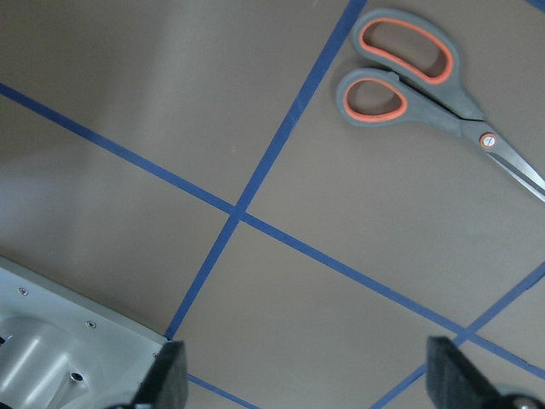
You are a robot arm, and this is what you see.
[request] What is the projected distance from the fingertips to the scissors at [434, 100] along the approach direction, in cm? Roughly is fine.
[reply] 12 centimeters.
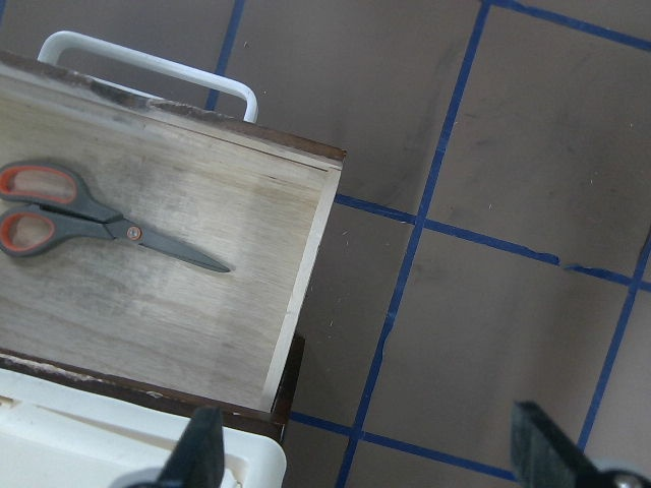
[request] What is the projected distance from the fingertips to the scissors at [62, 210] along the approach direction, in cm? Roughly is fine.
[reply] 22 centimeters.
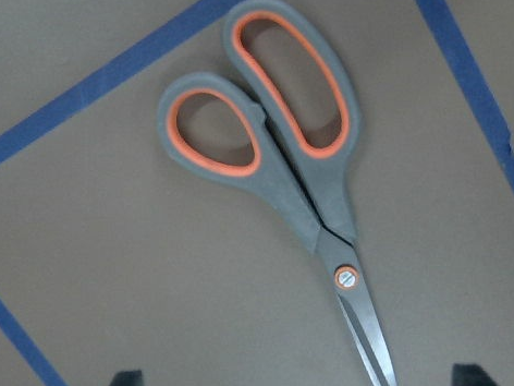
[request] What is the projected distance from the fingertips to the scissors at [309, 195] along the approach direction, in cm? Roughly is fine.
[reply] 6 centimeters.
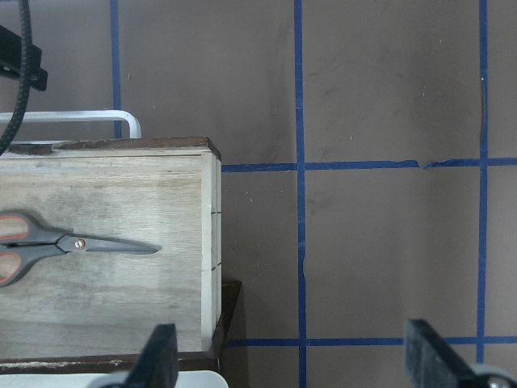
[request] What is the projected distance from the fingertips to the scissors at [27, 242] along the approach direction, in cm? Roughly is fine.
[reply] 22 centimeters.
